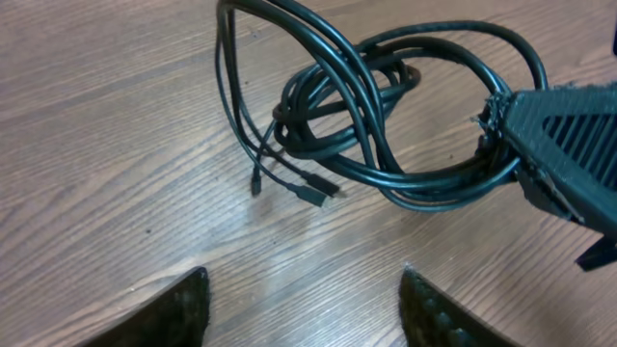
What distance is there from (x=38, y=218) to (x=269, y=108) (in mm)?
259

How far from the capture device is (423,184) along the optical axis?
0.146 m

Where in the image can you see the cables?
[387, 115]

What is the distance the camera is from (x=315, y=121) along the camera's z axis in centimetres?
38.0

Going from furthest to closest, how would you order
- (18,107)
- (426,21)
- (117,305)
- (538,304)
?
(426,21)
(538,304)
(18,107)
(117,305)

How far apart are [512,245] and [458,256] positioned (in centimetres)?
7.8

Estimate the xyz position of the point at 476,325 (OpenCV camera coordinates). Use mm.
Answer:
(34, 31, 63)

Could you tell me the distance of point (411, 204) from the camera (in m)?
0.157

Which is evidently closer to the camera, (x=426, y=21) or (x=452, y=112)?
(x=452, y=112)

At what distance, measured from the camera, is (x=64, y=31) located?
352mm

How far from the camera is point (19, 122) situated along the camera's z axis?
321 millimetres

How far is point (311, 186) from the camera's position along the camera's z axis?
35.9 cm

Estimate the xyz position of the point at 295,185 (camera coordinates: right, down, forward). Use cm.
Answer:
(-1.6, 1.3, 35.6)

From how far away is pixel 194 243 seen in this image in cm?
32.2

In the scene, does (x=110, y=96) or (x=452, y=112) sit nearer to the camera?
(x=110, y=96)

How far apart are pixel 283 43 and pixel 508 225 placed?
36.5 cm

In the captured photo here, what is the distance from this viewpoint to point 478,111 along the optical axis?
0.427 metres

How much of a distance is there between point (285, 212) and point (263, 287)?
82 mm
